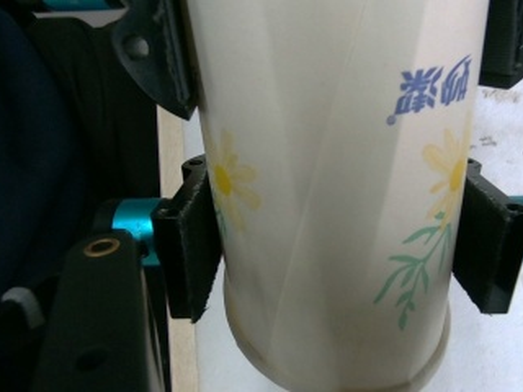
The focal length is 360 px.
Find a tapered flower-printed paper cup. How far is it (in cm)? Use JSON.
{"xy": [339, 77], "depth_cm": 5.8}
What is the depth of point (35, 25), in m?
0.308
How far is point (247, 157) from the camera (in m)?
0.069
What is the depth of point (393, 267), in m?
0.075
